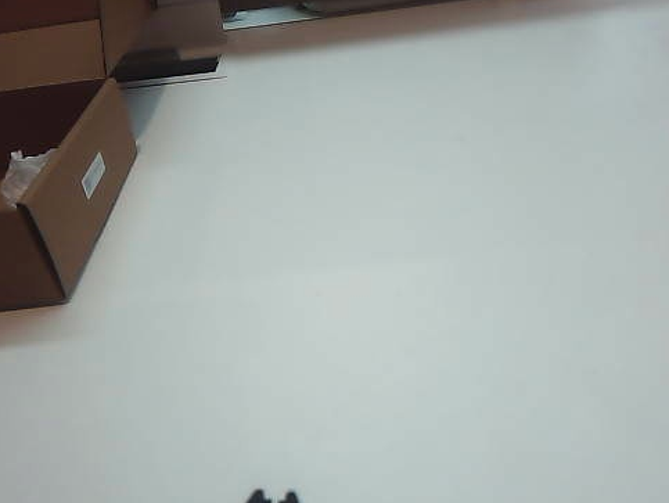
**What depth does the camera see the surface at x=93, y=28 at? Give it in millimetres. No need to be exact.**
approximately 583 millimetres

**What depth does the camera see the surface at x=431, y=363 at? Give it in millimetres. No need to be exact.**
approximately 279 millimetres

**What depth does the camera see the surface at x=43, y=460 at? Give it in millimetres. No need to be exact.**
approximately 260 millimetres

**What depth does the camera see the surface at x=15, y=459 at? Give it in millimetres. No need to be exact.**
approximately 262 millimetres

